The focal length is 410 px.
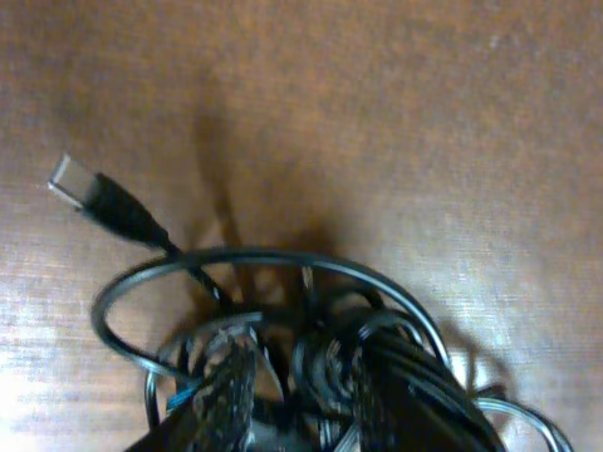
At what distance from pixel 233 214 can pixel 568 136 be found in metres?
0.103

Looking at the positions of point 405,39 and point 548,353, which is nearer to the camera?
point 405,39

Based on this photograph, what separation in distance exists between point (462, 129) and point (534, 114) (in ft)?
0.073

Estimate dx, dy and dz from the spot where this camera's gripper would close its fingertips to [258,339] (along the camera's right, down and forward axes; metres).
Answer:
(-0.015, 0.001, 0.029)

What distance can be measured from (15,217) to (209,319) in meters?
0.060

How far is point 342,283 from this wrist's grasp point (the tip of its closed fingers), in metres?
0.035

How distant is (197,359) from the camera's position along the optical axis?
0.408 ft

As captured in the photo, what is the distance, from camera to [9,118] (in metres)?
0.106

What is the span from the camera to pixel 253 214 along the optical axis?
0.119m

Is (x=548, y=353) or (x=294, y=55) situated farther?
(x=548, y=353)

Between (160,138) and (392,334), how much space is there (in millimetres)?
82

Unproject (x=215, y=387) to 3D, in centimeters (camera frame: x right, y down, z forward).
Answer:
(-1.5, 2.9, 7.4)

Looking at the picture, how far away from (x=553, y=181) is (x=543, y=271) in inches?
1.20

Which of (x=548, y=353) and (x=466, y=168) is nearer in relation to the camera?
(x=466, y=168)

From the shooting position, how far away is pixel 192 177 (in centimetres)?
11.4

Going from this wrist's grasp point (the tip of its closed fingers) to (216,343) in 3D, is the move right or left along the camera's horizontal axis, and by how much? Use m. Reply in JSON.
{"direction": "left", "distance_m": 0.027}

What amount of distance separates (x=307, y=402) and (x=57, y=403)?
0.261 ft

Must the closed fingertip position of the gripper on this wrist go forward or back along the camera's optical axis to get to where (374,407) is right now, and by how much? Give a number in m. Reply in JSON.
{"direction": "back", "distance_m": 0.017}

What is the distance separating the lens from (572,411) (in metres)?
0.151

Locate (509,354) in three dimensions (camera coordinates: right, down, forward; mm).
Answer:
(73, 45, 141)

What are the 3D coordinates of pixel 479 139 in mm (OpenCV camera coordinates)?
(52, -25, 118)

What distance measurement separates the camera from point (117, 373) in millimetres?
129

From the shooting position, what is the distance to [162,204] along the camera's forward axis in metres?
0.115

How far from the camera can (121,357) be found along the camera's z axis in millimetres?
127

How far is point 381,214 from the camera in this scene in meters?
0.122
